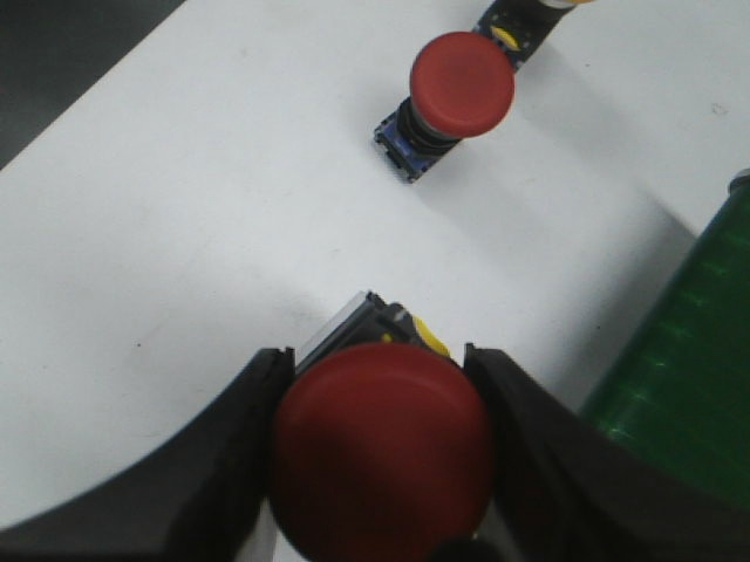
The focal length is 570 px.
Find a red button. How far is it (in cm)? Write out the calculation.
Position in the image: (381, 452)
Endpoints: (273, 451), (491, 451)
Span in the image = 491 - 273 = 218 px
True span ~ 3.7 cm
Distance = focal length * true span / span in the image = 570 * 3.7 / 218 = 9.7 cm
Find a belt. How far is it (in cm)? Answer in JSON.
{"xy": [691, 351], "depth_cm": 21.1}
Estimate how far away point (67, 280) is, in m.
0.24
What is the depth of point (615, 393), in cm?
21.0
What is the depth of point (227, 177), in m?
0.26
